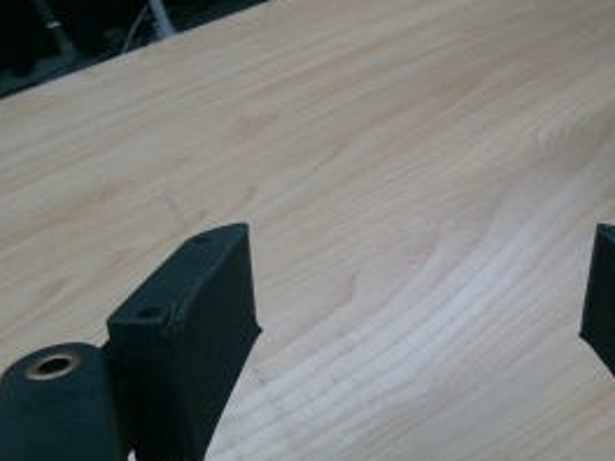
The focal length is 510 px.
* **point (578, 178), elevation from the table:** 0.000 metres
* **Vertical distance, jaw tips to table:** 0.112 metres
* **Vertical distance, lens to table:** 0.204 metres
